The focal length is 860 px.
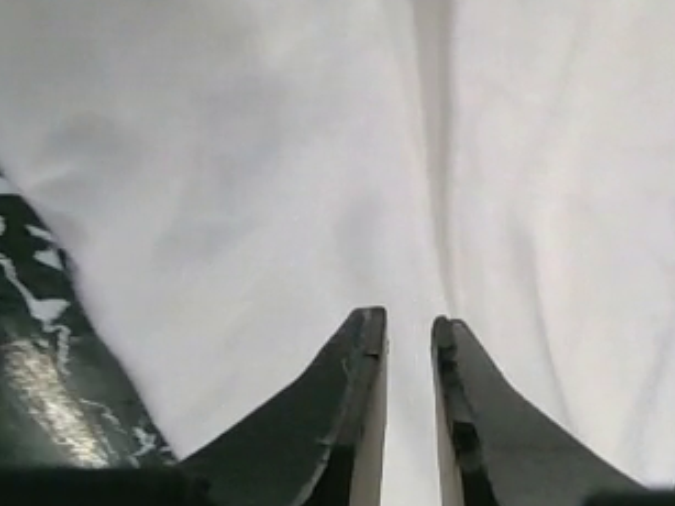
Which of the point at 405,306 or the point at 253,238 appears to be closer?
the point at 253,238

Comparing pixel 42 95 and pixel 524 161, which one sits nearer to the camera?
pixel 42 95

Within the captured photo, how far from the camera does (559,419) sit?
31.4cm

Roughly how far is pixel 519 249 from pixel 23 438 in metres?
0.15

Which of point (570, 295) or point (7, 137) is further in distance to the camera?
point (570, 295)

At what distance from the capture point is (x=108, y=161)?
0.18 meters

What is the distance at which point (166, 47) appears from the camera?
17.2 cm

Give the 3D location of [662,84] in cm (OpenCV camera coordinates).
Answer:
(8.7, -4.5, 21.9)

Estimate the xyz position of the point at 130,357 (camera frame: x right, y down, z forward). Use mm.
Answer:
(-52, 26, 226)

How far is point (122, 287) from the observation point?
0.21 meters

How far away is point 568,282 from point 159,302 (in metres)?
0.13

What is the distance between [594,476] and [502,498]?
0.01m

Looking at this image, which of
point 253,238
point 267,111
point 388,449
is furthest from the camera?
point 388,449

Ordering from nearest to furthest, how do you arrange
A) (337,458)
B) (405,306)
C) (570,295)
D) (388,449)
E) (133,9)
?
1. (337,458)
2. (133,9)
3. (405,306)
4. (570,295)
5. (388,449)

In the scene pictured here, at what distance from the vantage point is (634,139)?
0.758 ft

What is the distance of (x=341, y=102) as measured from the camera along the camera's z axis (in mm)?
196

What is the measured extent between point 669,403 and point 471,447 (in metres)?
0.29

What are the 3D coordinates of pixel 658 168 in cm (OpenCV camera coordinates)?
(9.5, -2.5, 24.5)

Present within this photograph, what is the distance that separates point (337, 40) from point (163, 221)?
0.185ft

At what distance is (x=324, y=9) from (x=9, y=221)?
0.08 meters

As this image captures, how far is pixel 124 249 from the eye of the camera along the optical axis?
0.653ft

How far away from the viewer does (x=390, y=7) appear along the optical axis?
0.18 m

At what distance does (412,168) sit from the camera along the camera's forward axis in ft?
0.71
